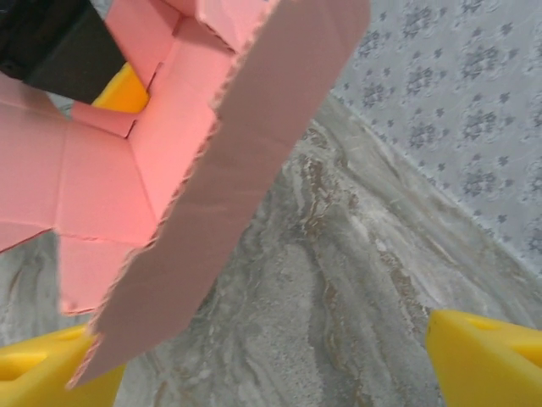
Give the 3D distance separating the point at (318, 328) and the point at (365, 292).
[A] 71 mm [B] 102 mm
[A]
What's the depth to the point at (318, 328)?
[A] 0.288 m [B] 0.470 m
[A]
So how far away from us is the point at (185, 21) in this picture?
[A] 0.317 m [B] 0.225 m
[B]
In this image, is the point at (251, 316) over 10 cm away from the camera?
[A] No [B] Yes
[B]
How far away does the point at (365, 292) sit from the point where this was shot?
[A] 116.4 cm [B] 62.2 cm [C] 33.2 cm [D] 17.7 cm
[C]
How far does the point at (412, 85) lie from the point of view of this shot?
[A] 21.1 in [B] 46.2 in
[A]
